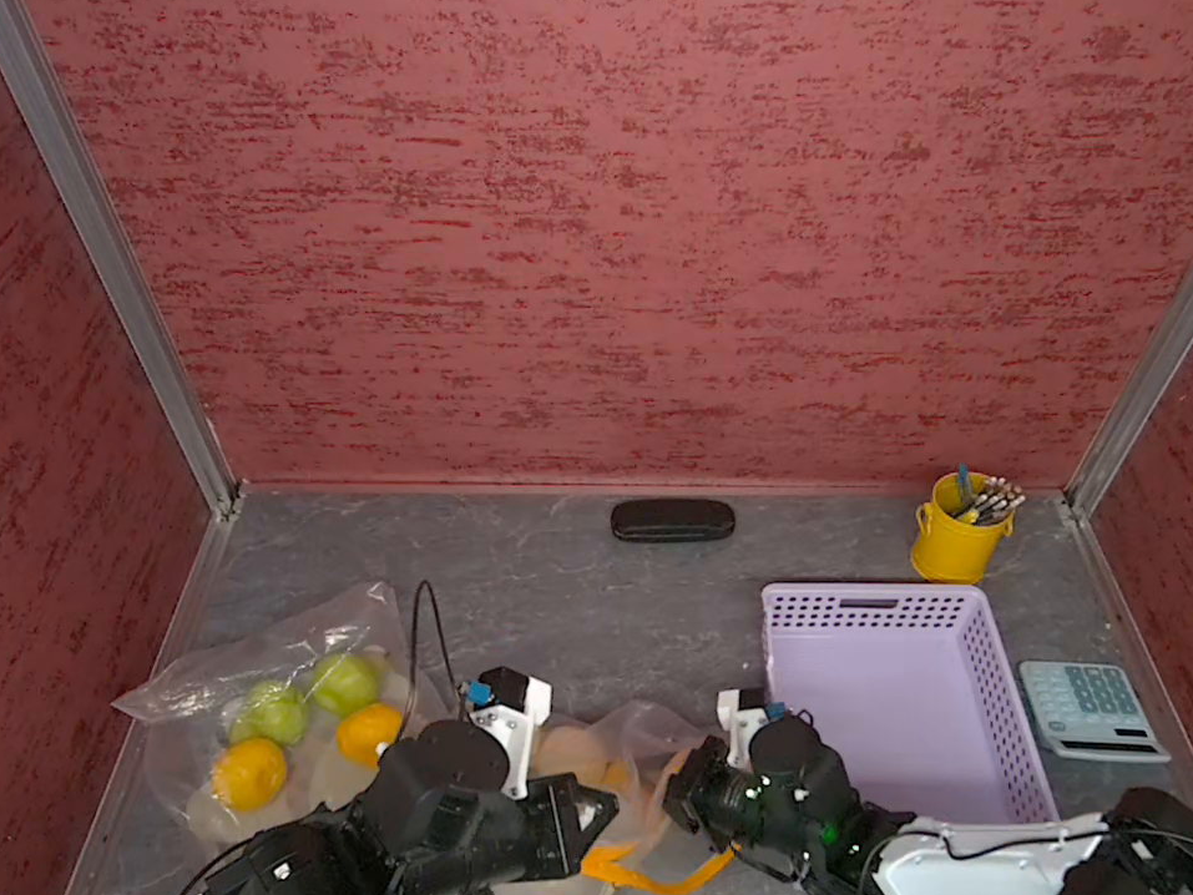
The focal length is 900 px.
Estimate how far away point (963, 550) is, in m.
1.092
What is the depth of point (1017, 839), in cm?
56.3
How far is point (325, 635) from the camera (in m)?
1.065
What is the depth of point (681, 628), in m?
1.092
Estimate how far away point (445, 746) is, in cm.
52.1
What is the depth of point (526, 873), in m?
0.611
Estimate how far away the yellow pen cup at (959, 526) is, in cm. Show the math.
Endpoints: (916, 508), (1002, 544)
Physical size: about 10.7 cm
Apparent size = sqrt((1002 - 916)^2 + (544 - 508)^2) = 93 px
Depth = focal length * physical size / apparent size = 900 * 10.7 / 93 = 103.5 cm
